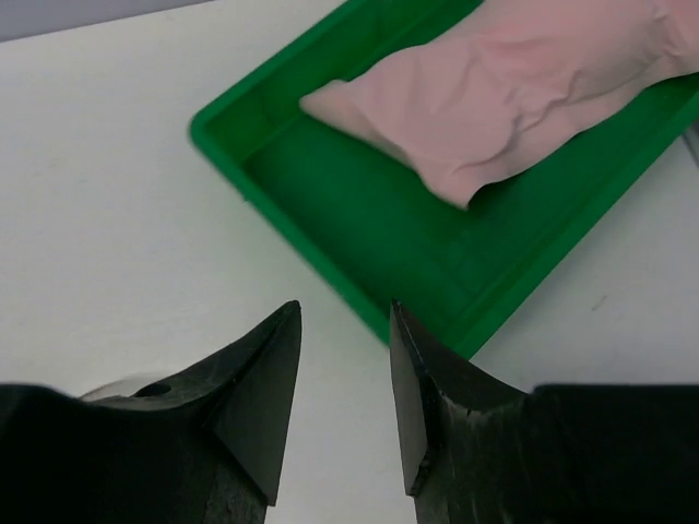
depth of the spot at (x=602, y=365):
30.4 cm
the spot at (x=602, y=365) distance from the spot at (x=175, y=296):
31.8 cm
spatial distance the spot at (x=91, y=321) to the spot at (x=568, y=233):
34.4 cm
